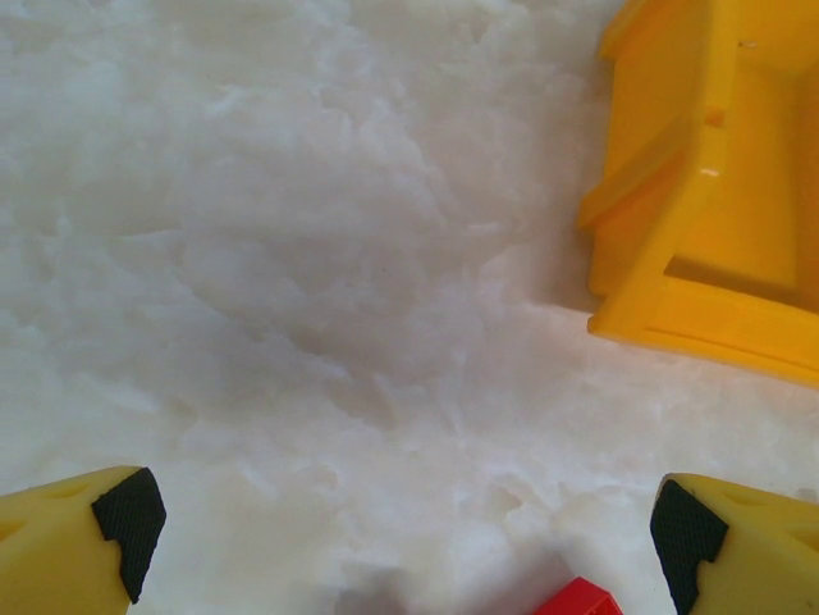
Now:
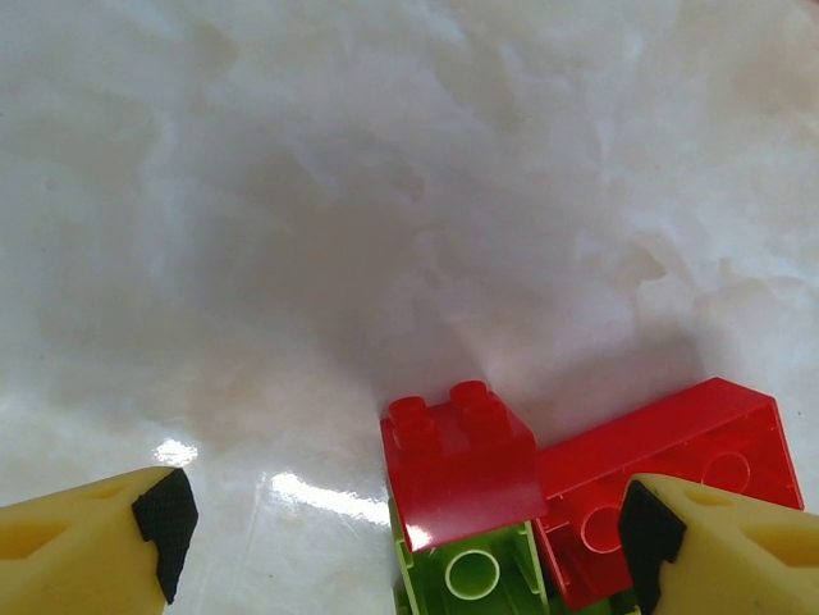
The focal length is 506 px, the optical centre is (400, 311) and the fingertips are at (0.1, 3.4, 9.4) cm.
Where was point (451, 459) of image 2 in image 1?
out of view
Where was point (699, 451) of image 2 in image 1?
out of view
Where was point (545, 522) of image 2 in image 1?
out of view
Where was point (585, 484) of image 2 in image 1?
out of view
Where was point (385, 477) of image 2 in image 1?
out of view
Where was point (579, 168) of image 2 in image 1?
[442, 443]
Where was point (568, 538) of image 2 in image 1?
out of view
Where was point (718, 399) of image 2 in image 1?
[579, 596]
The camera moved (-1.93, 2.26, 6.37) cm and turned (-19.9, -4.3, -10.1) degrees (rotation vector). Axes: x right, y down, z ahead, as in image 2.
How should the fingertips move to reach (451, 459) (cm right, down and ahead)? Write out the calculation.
Same point in image 1: out of view, so can't triangulate
Depth by eye ~ 10.9 cm
Right of the camera = (x - centre x) * depth / focal length = (451 - 400) * 10.9 / 506 = 1.1 cm
Down from the camera = (y - centre y) * depth / focal length = (459 - 311) * 10.9 / 506 = 3.2 cm
From the fingertips = (right, down, depth) - fingertips = (1.1, 3.2, 10.9) - (0.1, 3.4, 9.4) = (1.0, -0.2, 1.5) cm
Would closing now pinch that exact spot? maybe
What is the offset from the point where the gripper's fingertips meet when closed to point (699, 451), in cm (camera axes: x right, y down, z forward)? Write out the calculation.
Same point in image 1: out of view, so can't triangulate
Depth by eye ~ 12.2 cm
Right of the camera = (x - centre x) * depth / focal length = (699 - 400) * 12.2 / 506 = 7.2 cm
Down from the camera = (y - centre y) * depth / focal length = (451 - 311) * 12.2 / 506 = 3.4 cm
From the fingertips = (right, down, depth) - fingertips = (7.2, 3.4, 12.2) - (0.1, 3.4, 9.4) = (7.1, 0.0, 2.8) cm
Would closing now pinch that exact spot? no
